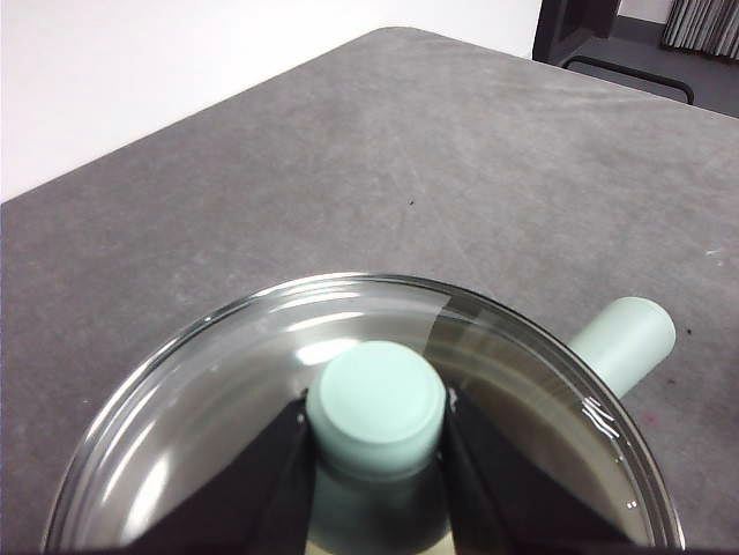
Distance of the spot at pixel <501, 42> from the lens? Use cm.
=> 116.5 cm
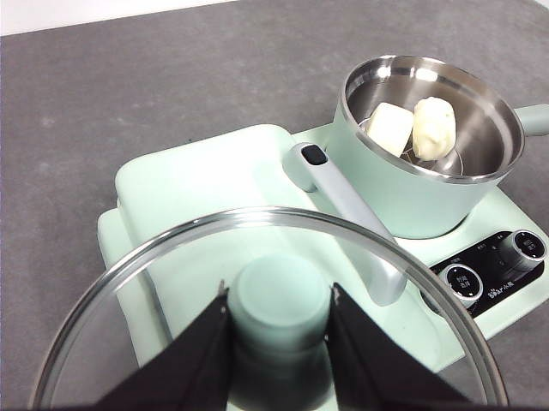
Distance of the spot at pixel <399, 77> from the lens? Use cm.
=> 38.3 cm
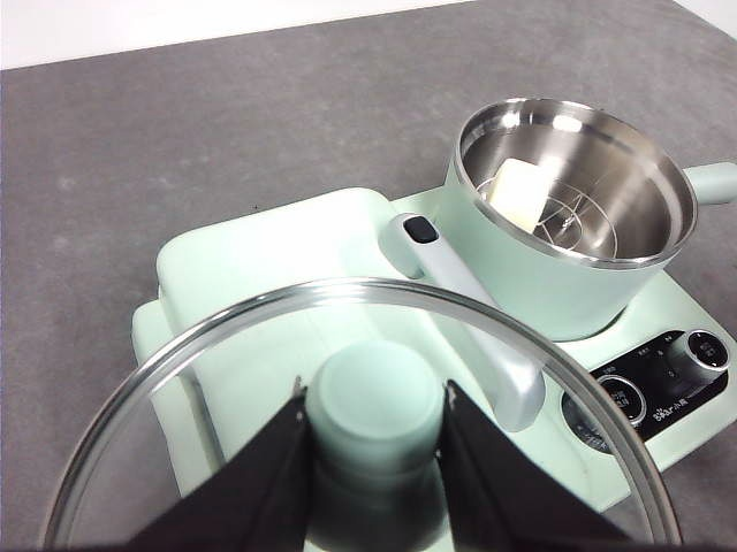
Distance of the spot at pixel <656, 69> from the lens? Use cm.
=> 72.9 cm
